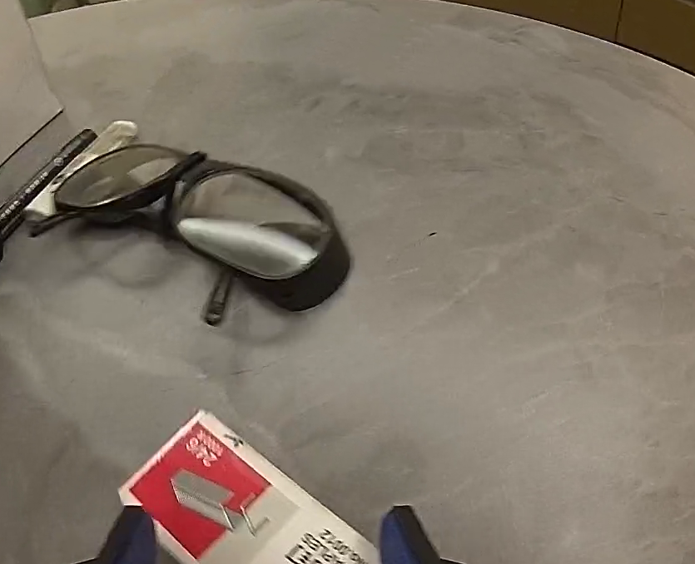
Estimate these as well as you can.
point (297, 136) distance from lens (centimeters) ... 26.1
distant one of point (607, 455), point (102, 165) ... point (102, 165)
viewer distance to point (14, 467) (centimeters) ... 14.1
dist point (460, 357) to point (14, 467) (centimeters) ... 16.1
